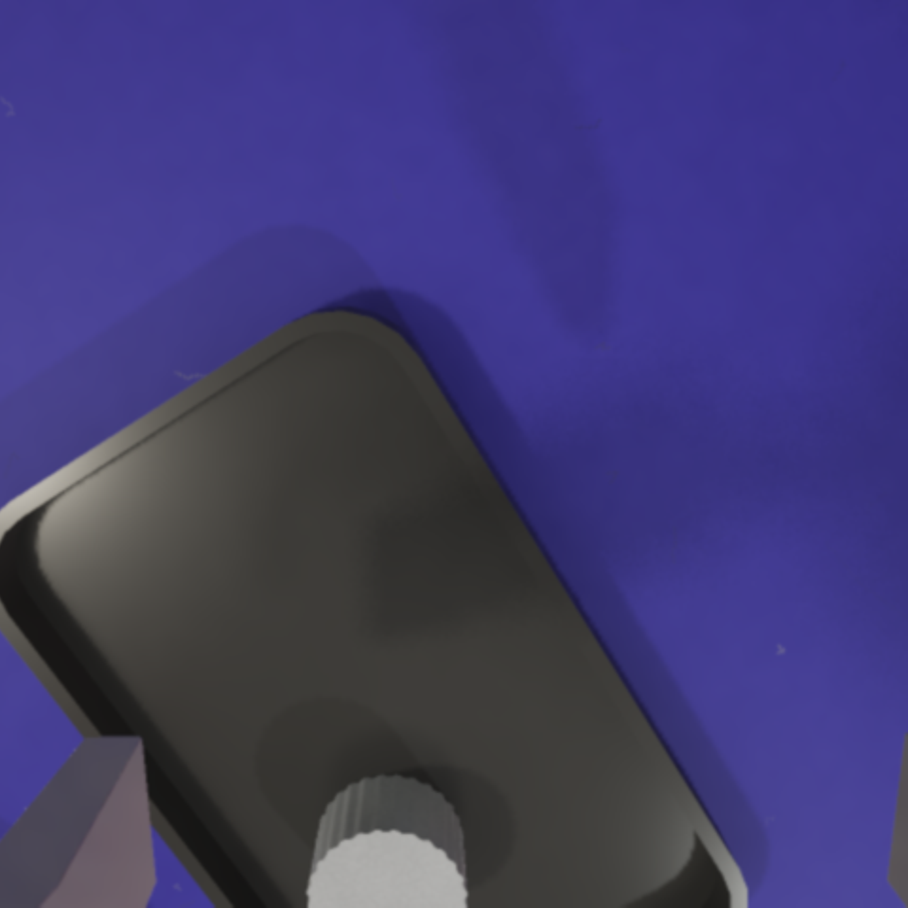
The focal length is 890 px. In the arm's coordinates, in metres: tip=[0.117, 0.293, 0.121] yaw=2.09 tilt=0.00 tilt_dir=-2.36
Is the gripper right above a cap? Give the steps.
Cap: pixel (388, 848)
Where the gripper would land: (488, 629)
Error right in the picture ≈ -0.016 m
Error up in the picture ≈ -0.031 m
Picture right, in the arm's axes = (cos(yaw), sin(yaw)) = (cos(2.09), sin(2.09)) = (-0.496, 0.868)
Picture up, in the arm's axes = (-sin(yaw), cos(yaw)) = (-0.868, -0.496)
Move = error right · picture right + error up · picture up = -0.016 · (-0.496, 0.868) + (-0.031) · (-0.868, -0.496) = (0.035, 0.001) m
New position = tip + move = (0.117, 0.293) + (0.035, 0.001) = (0.152, 0.294) m
Length of the move = √(0.035² + 0.001²) = 0.035 m
Lined up (within 0.02 m)? 0.035 ≥ 0.02, so no
